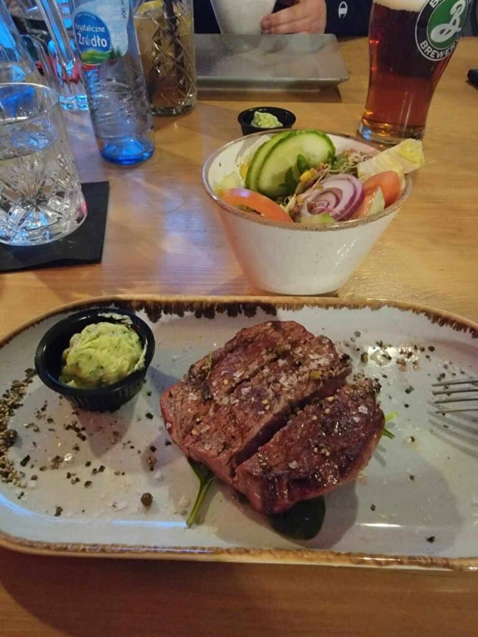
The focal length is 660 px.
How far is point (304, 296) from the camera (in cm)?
43.9
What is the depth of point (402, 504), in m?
0.349
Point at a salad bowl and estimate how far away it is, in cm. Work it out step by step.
Location: (294, 241)
Opposite edges: (205, 188), (361, 259)
Span in the image = sqrt((361 - 205)**2 + (259 - 188)**2) = 171 px
True span ~ 10.8 cm
Depth = focal length * true span / span in the image = 660 * 10.8 / 171 = 41.7 cm
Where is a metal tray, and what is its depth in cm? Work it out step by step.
Location: (269, 61)
Opposite edges: (196, 61), (344, 63)
Span in the image = sqrt((344 - 196)**2 + (63 - 61)**2) = 148 px
True span ~ 16.7 cm
Depth = focal length * true span / span in the image = 660 * 16.7 / 148 = 74.5 cm
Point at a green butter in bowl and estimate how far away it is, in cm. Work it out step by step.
Location: (101, 355)
Opposite edges: (60, 374), (139, 339)
Span in the image = sqrt((139 - 60)**2 + (374 - 339)**2) = 86 px
True span ~ 5.1 cm
Depth = focal length * true span / span in the image = 660 * 5.1 / 86 = 39.1 cm
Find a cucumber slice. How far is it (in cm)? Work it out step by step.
Location: (289, 159)
Opposite edges: (251, 186), (325, 134)
Span in the image = sqrt((325 - 251)**2 + (186 - 134)**2) = 90 px
True span ~ 6.2 cm
Depth = focal length * true span / span in the image = 660 * 6.2 / 90 = 45.5 cm
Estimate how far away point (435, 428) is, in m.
0.379
